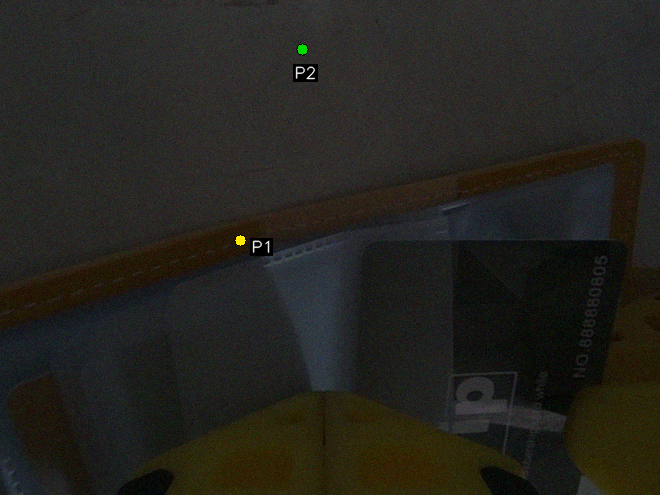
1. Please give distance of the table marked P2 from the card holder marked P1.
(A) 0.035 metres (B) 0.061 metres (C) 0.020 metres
(A) 0.035 metres
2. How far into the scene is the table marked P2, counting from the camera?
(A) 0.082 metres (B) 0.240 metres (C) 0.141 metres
(A) 0.082 metres
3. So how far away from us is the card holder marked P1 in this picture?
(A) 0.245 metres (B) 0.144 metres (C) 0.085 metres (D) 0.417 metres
(C) 0.085 metres
